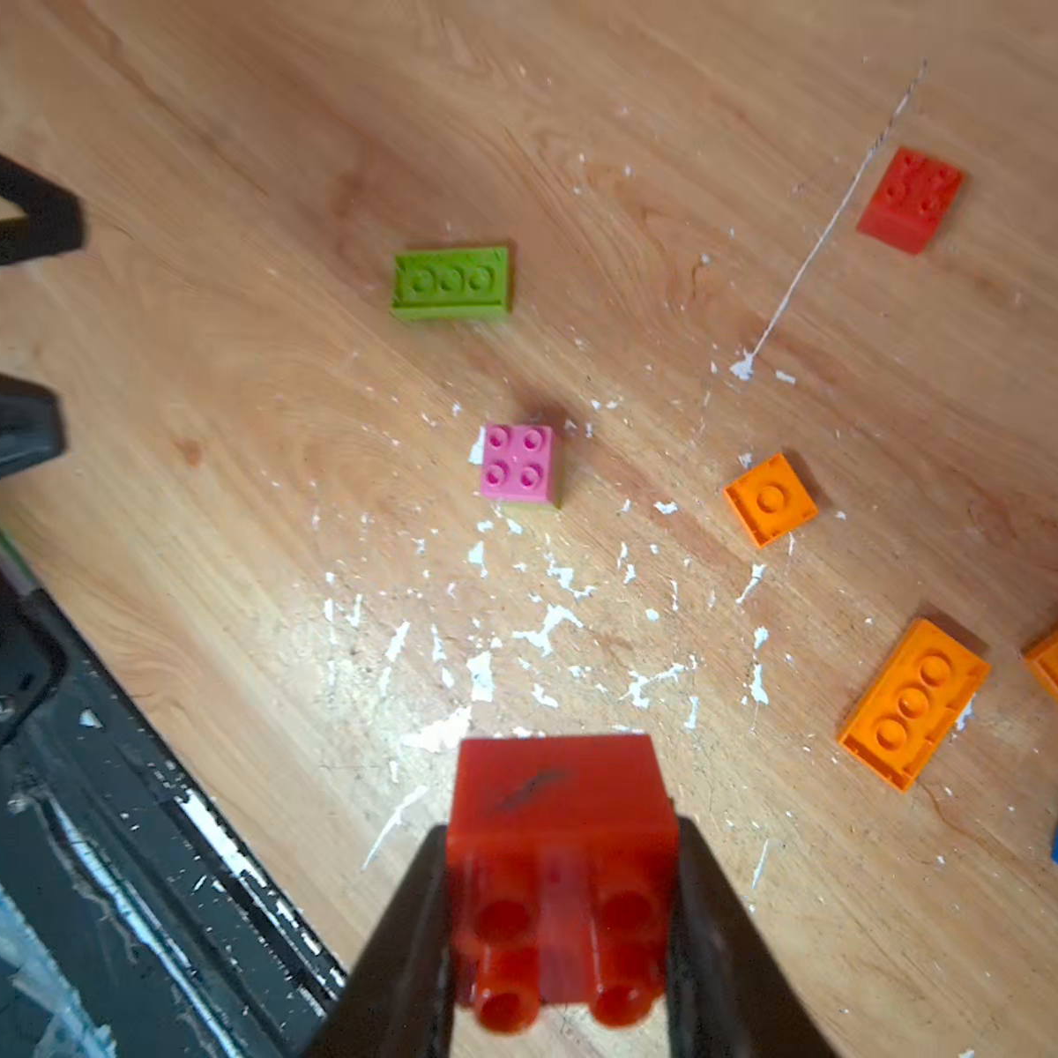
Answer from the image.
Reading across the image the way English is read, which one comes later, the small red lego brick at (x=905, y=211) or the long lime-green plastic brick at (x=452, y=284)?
the small red lego brick
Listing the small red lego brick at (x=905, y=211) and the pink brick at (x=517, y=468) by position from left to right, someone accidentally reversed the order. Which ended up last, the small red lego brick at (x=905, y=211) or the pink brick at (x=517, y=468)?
the pink brick
